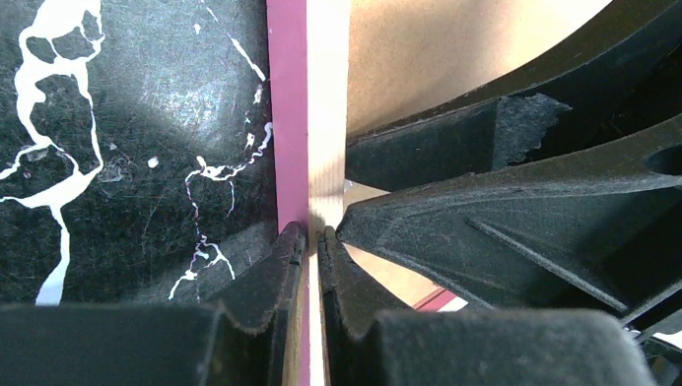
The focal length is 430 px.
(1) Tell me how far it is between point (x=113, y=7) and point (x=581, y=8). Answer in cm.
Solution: 23.2 cm.
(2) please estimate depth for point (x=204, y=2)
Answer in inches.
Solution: 4.3 in.
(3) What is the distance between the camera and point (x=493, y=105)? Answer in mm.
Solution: 137 mm.
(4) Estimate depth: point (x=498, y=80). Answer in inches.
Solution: 5.6 in.
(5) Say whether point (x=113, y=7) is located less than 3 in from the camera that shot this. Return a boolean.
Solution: False
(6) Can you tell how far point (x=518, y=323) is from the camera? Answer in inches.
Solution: 1.3 in.
